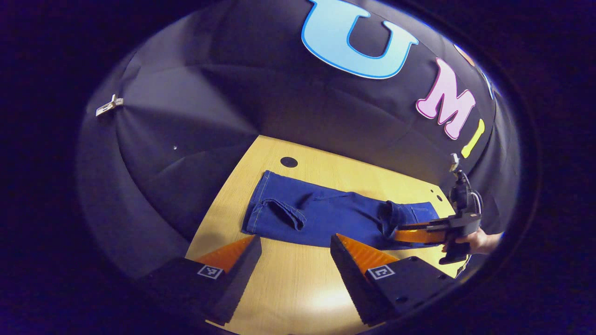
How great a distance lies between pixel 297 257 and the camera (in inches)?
9.33

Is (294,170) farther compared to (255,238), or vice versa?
(294,170)

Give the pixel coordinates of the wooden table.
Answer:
[288,288]

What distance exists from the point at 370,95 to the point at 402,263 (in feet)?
1.352

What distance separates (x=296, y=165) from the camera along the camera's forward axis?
45.0cm

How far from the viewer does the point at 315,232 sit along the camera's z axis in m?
0.281

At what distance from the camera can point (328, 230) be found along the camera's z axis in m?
0.291

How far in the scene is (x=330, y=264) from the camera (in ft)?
0.769

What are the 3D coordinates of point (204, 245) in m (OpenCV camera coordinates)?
(-0.181, 0.167, 0.213)

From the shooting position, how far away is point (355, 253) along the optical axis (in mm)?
101

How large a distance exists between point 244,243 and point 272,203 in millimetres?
188

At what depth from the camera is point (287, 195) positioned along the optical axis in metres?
0.355

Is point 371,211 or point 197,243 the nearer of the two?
point 197,243

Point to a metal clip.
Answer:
[109,105]

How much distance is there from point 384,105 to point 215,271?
0.490m

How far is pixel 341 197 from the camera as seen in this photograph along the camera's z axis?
378 mm

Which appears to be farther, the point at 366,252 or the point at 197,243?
the point at 197,243

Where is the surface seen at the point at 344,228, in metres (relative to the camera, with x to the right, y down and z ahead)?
(0.106, 0.149, 0.302)

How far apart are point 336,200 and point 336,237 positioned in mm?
236
